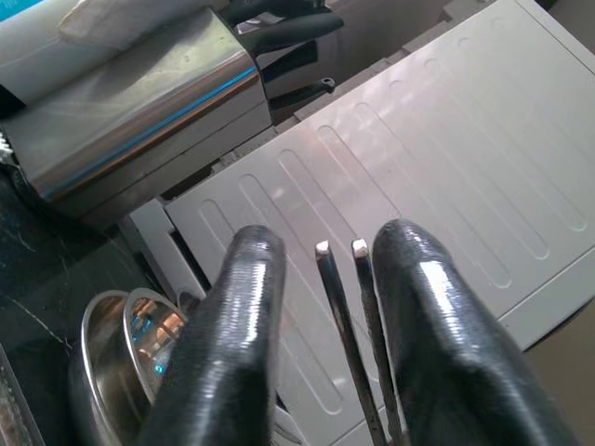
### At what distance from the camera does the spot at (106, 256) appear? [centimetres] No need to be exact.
About 38 cm from the camera.

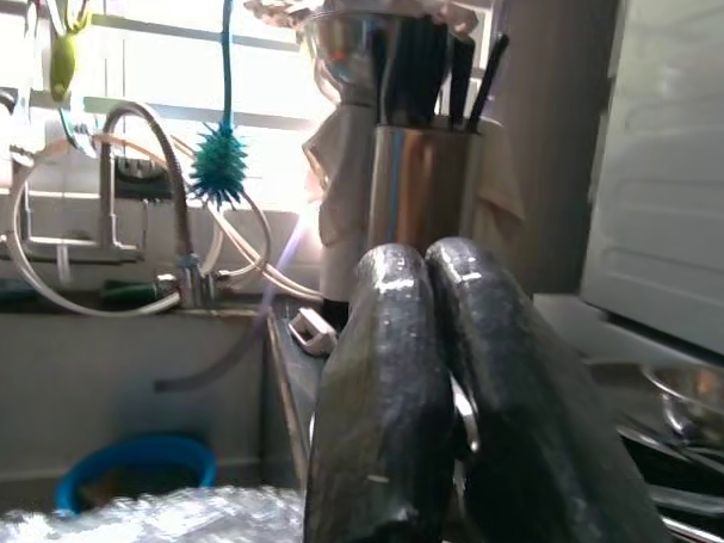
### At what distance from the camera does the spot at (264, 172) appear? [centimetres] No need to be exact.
About 65 cm from the camera.

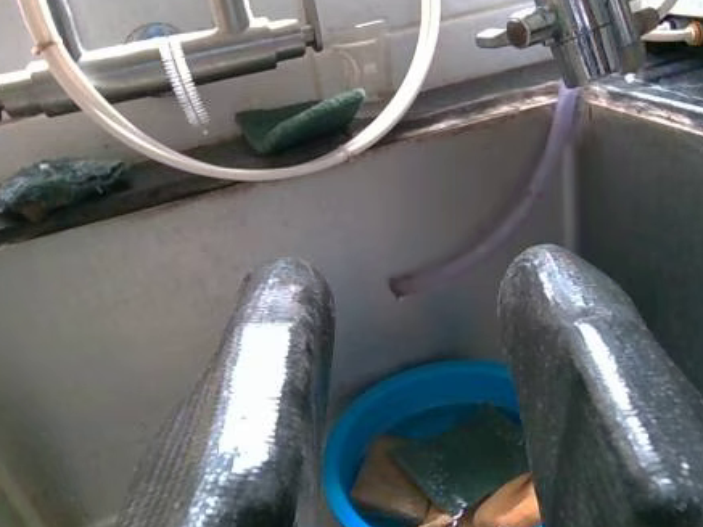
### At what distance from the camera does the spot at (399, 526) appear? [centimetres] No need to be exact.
About 38 cm from the camera.

